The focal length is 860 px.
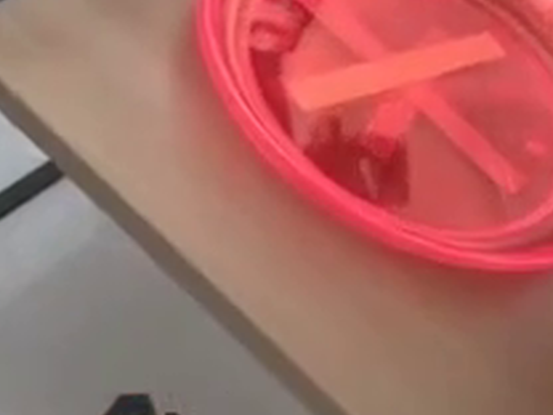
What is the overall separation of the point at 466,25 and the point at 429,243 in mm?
109

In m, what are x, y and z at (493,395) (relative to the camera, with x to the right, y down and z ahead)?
(0.058, 0.053, 0.257)

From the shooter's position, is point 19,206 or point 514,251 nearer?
point 514,251

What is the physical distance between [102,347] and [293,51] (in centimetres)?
15.9

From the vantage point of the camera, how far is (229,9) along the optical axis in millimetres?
290

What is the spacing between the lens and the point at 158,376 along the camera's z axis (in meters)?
0.38

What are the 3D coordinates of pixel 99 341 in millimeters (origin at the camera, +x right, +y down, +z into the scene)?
(-78, 60, 376)

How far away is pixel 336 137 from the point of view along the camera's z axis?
0.928 feet

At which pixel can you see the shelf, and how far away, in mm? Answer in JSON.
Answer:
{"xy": [272, 259], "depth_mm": 254}

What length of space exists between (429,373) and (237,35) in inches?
4.73

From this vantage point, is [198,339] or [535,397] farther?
[198,339]

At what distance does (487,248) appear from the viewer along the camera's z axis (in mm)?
271

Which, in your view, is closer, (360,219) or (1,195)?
(360,219)

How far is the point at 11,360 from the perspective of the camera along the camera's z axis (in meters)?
0.35

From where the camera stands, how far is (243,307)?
24.1 cm

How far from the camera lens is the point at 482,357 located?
0.26 m

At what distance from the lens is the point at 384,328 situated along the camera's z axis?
0.836 ft

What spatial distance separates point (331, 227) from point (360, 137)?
0.04m
